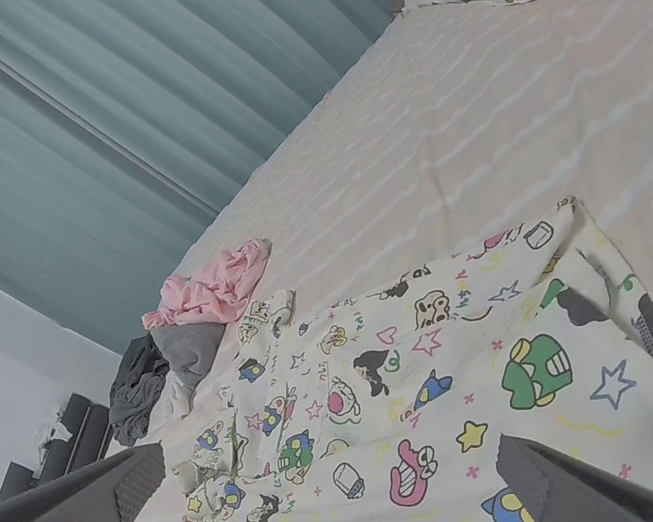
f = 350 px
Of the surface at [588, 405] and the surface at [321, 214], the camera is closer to the surface at [588, 405].
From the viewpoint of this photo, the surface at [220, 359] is 65.4 cm away.
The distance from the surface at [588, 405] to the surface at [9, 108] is 239.1 cm.
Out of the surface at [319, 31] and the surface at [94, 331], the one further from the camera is the surface at [94, 331].
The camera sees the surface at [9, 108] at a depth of 140.1 cm.
